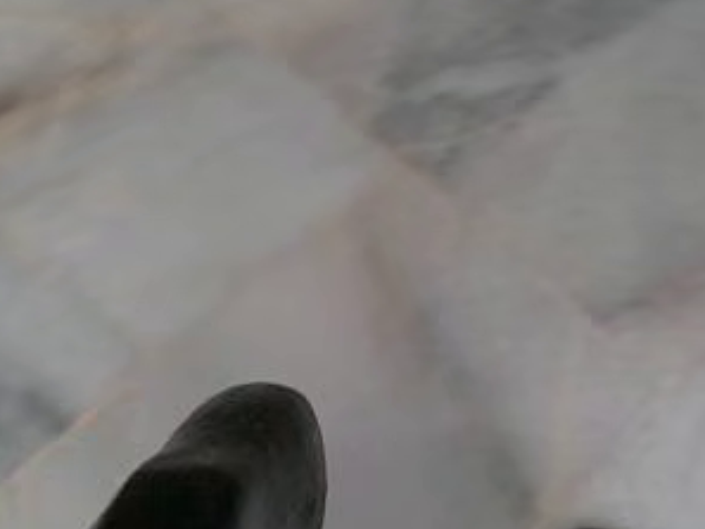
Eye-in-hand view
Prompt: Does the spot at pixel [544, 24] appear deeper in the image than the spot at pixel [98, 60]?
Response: no

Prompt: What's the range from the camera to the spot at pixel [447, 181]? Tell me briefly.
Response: 0.681m from the camera.

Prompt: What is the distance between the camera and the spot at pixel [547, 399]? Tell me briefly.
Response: Close to 0.627m.

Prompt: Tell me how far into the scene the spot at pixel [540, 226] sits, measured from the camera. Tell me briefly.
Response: It's 0.658m away.

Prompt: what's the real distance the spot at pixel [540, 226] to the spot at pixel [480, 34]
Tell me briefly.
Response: Somewhere around 0.156m.

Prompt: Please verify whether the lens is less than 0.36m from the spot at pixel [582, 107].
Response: no

